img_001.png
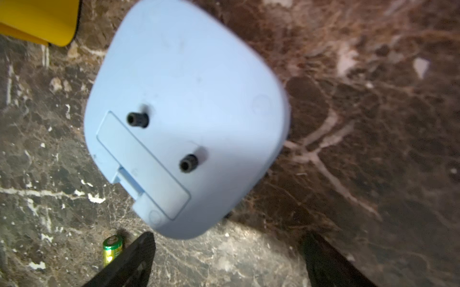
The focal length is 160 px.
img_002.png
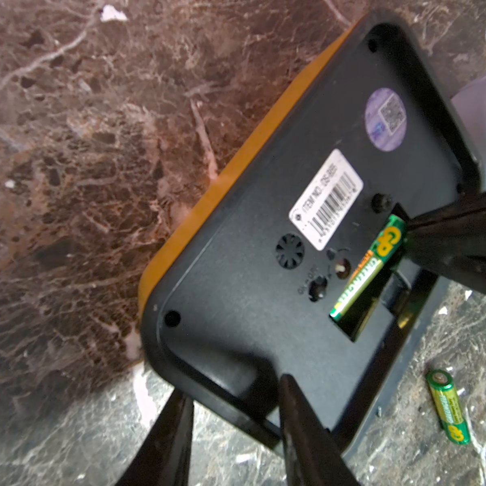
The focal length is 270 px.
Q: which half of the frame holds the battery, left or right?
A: Right
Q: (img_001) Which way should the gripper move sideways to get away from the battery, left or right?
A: Right
